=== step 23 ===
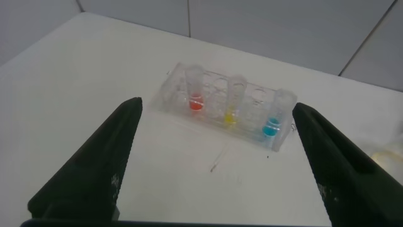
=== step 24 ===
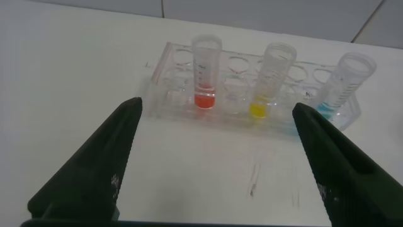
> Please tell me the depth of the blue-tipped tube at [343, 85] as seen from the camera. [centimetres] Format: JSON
{"result_cm": 20.6}
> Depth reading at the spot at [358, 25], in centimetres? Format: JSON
{"result_cm": 38.9}
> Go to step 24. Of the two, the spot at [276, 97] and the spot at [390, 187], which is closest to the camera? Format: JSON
{"result": "spot at [390, 187]"}
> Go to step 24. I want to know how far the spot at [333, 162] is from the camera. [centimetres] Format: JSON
{"result_cm": 8.2}
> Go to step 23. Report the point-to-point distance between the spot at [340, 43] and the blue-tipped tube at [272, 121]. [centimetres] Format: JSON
{"result_cm": 26.2}
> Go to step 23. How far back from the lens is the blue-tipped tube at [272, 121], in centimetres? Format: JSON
{"result_cm": 33.6}
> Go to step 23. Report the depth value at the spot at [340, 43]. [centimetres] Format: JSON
{"result_cm": 43.2}
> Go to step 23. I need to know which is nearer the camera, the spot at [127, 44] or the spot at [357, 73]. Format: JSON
{"result": "spot at [357, 73]"}
